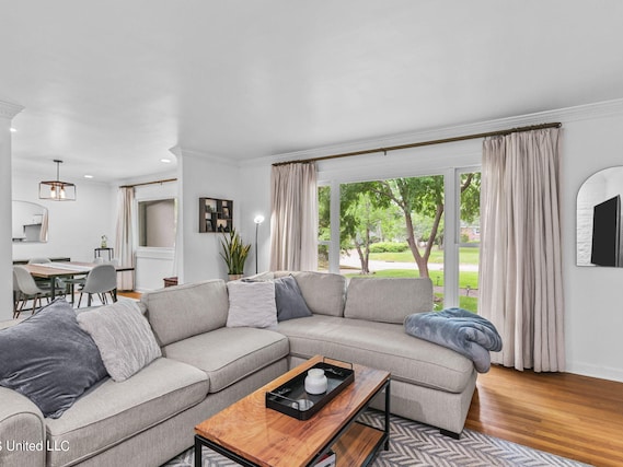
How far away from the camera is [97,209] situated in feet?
25.7

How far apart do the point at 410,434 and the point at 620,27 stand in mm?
2771

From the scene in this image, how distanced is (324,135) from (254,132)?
0.83 meters

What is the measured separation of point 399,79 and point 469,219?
6.35 ft

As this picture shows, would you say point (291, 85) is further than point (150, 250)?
No

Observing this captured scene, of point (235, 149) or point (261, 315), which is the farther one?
point (235, 149)

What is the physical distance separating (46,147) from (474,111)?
17.7 feet

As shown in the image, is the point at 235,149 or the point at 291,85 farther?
the point at 235,149

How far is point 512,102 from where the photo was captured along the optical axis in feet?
9.79

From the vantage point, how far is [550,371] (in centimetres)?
315

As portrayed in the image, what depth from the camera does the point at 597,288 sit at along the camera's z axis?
306 cm

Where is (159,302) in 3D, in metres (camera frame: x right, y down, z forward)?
(-1.17, 0.53, 2.67)

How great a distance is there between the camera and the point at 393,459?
2000mm

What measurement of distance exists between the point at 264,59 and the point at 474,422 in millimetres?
2924

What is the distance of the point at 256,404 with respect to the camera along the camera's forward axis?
1.76 m

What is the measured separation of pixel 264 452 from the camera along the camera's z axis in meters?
1.38

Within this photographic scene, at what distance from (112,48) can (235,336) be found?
7.13 ft

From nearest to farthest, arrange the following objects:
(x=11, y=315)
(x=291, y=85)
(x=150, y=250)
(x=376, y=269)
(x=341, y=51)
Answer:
(x=341, y=51) → (x=291, y=85) → (x=11, y=315) → (x=376, y=269) → (x=150, y=250)

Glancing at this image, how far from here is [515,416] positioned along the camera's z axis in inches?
96.1

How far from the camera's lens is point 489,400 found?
2685 millimetres

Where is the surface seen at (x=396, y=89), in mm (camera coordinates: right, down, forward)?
(699, -1177, 2751)

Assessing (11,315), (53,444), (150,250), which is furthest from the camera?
(150,250)

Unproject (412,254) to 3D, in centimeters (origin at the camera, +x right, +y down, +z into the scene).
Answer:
(126, 26, 420)
